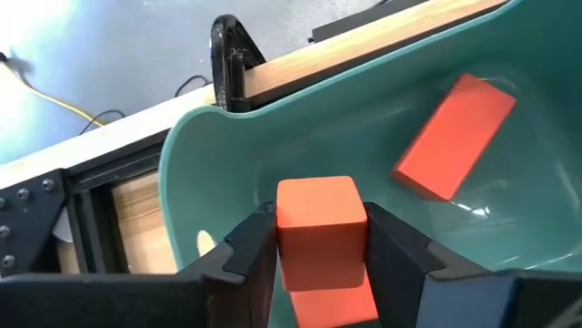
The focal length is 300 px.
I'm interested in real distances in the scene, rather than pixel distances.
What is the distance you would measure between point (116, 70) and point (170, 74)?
0.251 metres

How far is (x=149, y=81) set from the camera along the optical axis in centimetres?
117.8

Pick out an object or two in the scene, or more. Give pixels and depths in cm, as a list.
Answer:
- red cube (320, 217): 9.1 cm
- red bar (455, 137): 14.3 cm

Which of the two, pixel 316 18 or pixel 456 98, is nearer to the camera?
pixel 456 98

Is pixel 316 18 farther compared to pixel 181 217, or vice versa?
pixel 316 18

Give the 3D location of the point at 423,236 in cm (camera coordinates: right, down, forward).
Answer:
(3.4, 1.8, 7.7)

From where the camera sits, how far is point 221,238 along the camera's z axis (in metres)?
0.145

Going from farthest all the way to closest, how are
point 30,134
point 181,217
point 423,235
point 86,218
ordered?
point 30,134 → point 86,218 → point 181,217 → point 423,235

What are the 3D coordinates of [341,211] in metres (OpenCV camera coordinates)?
(0.015, 0.014, 0.093)

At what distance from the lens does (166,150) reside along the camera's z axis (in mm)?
117

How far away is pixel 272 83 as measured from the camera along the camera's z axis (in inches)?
7.57

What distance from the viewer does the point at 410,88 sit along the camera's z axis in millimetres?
168

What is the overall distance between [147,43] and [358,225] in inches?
53.67

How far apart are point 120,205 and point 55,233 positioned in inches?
1.67

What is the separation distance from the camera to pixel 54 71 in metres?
1.268

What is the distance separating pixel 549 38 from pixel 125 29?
144.4 cm

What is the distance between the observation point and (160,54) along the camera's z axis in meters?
1.177

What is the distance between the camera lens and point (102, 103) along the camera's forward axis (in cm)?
121.2
